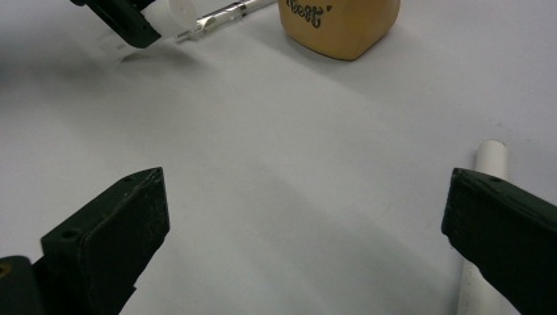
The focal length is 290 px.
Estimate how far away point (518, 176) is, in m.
0.14
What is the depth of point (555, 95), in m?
0.16
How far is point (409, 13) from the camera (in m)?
0.22
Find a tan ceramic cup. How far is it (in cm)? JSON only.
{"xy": [336, 26], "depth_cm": 17.7}
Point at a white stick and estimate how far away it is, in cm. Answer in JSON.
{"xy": [480, 298], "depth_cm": 11.3}
